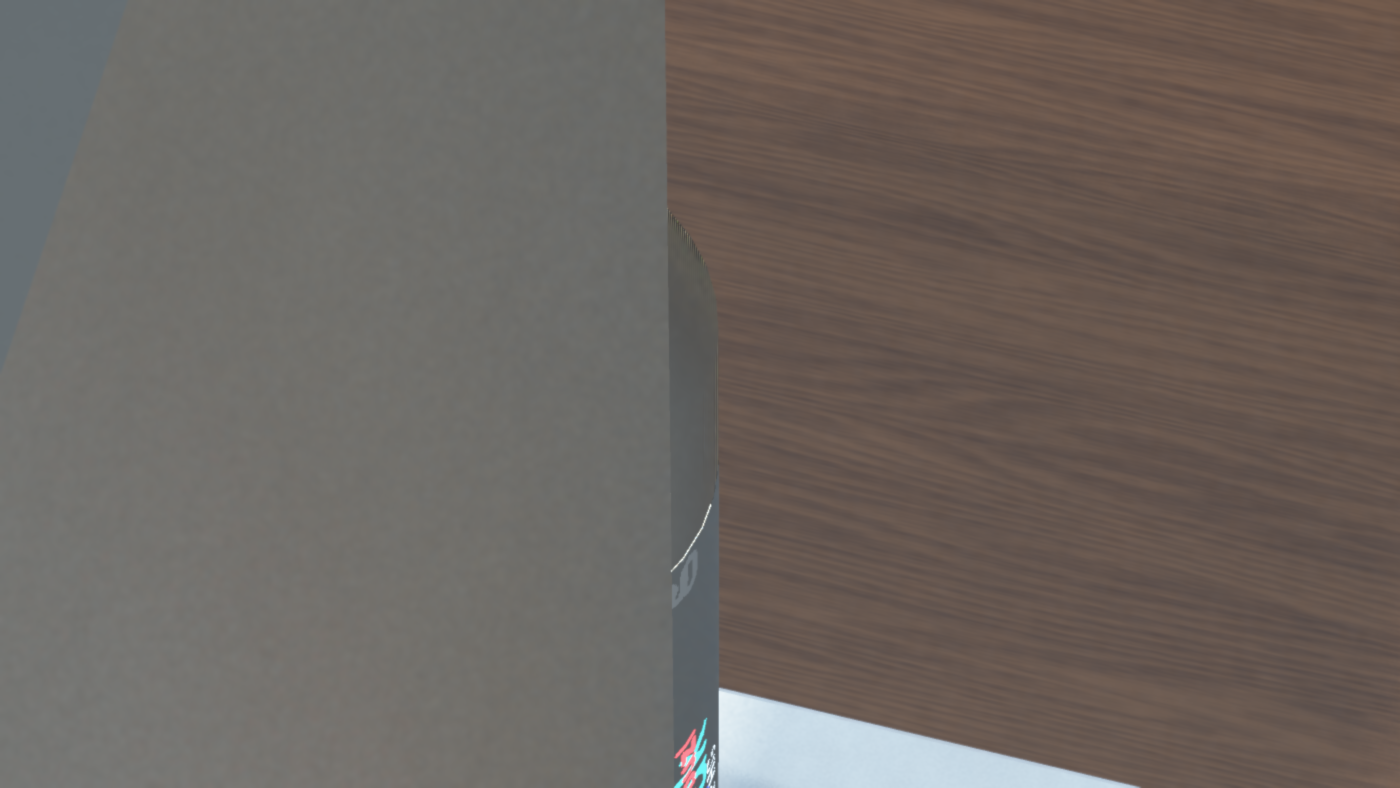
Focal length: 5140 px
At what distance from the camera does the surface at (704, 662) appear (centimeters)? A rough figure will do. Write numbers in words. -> Eighty-seven centimetres.
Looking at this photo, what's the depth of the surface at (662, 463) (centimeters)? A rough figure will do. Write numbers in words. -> Seventy-three centimetres.
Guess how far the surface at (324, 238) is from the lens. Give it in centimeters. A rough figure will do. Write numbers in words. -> Forty-six centimetres.
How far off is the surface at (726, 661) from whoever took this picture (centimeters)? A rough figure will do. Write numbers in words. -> One hundred seventy-seven centimetres.
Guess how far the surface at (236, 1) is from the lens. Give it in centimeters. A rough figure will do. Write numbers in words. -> Forty-one centimetres.
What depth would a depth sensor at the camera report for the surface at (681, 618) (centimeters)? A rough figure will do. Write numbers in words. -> Eighty-five centimetres.
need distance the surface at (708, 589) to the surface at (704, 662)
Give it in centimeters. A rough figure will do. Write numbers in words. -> Two centimetres.
